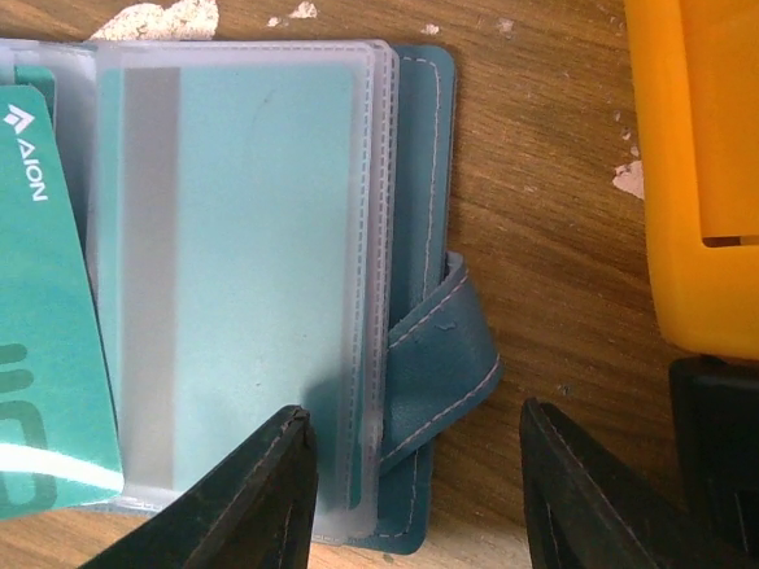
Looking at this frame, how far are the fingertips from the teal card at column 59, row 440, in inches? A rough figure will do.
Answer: roughly 3 inches
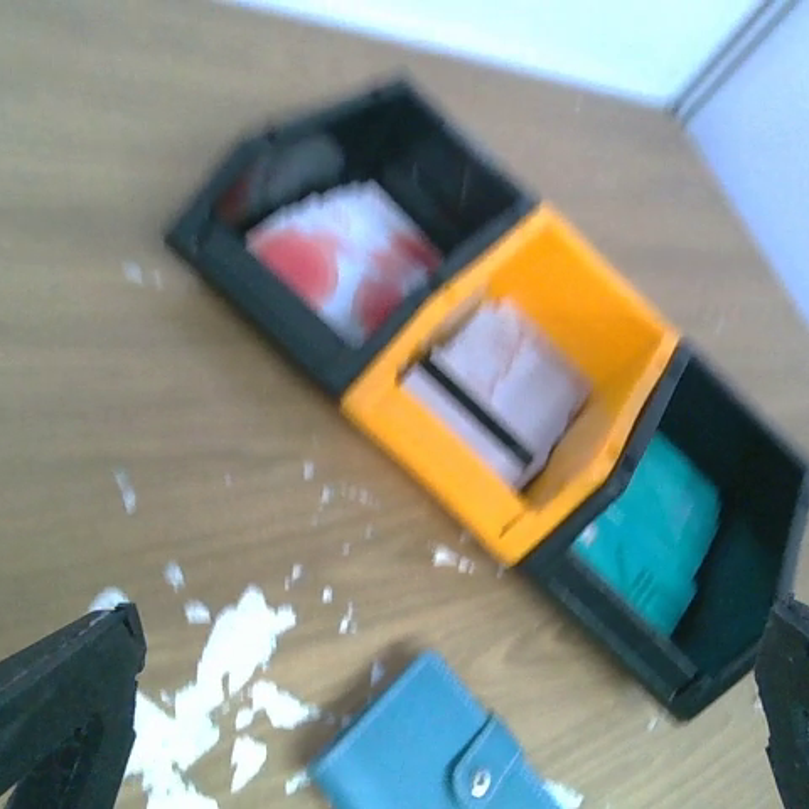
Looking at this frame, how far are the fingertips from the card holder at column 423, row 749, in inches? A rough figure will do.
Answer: roughly 8 inches
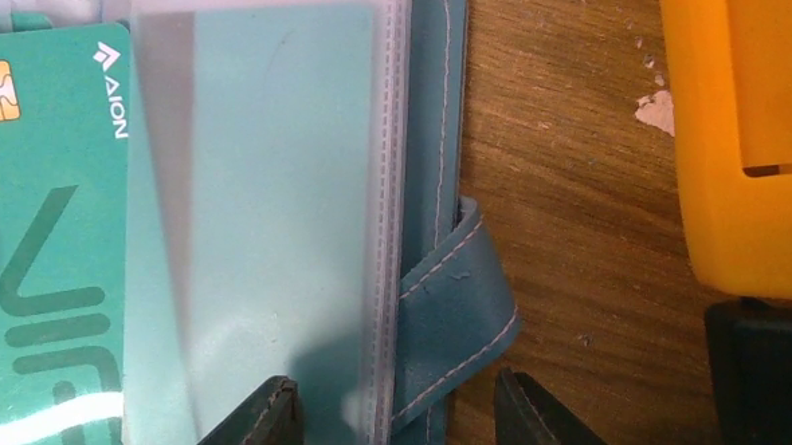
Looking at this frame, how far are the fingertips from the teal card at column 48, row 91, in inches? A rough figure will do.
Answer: roughly 4 inches
